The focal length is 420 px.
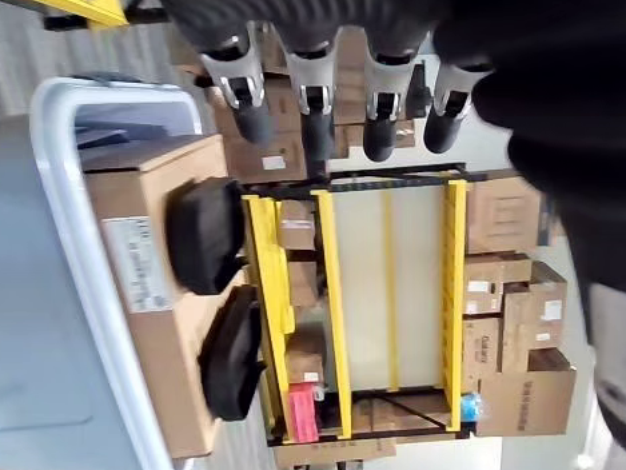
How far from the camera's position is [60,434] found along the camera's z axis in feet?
1.838

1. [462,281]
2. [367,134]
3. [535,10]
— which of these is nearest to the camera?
[535,10]

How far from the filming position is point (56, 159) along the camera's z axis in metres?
0.429

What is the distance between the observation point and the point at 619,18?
7.9 centimetres

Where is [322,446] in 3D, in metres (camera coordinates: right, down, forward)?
(0.055, 1.345, 2.565)

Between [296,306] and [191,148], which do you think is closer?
[191,148]

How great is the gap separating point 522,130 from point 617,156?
2.5cm

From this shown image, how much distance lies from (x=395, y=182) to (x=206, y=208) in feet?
5.101

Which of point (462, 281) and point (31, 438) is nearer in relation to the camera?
point (31, 438)

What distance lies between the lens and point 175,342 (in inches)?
19.72

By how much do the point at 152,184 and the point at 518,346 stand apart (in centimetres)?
232.7

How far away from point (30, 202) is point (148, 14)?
809 mm

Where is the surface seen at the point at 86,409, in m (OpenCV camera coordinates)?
(-0.285, 0.220, 0.539)

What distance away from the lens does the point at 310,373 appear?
2.388 metres

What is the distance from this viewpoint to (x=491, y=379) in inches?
92.04

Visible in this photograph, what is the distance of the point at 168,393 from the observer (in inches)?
20.56

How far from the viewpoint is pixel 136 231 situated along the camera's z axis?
0.457 m

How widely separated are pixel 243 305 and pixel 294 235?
138.9 cm

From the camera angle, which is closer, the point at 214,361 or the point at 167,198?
the point at 167,198

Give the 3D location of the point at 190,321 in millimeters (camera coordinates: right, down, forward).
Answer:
(-153, 108, 527)

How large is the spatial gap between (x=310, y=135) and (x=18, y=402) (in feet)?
1.811

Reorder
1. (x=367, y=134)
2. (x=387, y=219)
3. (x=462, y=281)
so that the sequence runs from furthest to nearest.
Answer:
(x=387, y=219)
(x=462, y=281)
(x=367, y=134)

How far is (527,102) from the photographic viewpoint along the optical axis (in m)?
0.102
